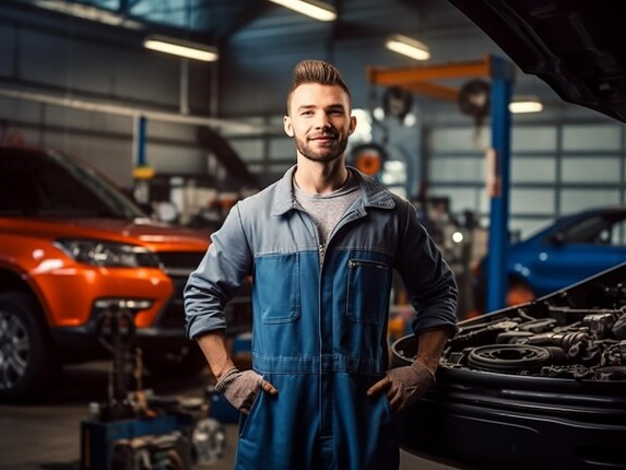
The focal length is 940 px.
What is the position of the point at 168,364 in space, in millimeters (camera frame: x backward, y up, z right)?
(-6420, -886, -987)

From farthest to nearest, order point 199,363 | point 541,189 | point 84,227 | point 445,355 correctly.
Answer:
point 541,189 → point 199,363 → point 84,227 → point 445,355

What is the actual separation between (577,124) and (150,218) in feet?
41.7

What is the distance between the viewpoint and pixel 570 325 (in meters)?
2.94

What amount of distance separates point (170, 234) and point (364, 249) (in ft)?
12.4

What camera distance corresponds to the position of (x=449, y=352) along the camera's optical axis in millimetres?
2654

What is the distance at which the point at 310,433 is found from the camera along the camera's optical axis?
193 centimetres

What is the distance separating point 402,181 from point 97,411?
15.7 metres

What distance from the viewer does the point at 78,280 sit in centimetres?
519

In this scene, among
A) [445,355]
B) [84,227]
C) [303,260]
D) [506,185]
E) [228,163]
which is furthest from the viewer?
[228,163]

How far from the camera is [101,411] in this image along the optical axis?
3824 mm

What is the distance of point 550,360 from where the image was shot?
7.74ft

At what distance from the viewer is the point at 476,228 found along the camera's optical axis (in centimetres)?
1075

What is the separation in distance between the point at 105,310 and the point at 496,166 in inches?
166

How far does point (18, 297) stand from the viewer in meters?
5.41

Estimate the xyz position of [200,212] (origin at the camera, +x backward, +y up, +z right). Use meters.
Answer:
(-11.03, 0.26, -1.32)

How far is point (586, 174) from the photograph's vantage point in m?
17.3

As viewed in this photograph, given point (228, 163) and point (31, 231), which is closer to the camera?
point (31, 231)

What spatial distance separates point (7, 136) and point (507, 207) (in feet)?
38.1

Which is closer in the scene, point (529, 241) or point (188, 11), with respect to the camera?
point (529, 241)

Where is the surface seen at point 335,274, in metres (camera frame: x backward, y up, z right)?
(-1.96, -0.08, 0.05)

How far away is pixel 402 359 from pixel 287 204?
2.00 feet

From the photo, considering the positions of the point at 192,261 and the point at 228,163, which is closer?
the point at 192,261
